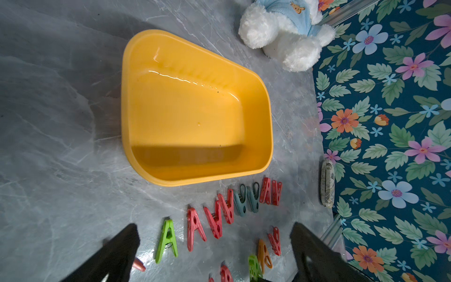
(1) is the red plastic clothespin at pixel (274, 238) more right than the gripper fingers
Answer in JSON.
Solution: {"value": true}
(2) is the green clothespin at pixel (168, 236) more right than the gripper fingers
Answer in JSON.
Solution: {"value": false}
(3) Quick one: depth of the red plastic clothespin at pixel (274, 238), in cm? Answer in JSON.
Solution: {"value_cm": 36.9}
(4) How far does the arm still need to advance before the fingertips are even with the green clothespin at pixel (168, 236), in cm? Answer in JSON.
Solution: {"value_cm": 8.0}
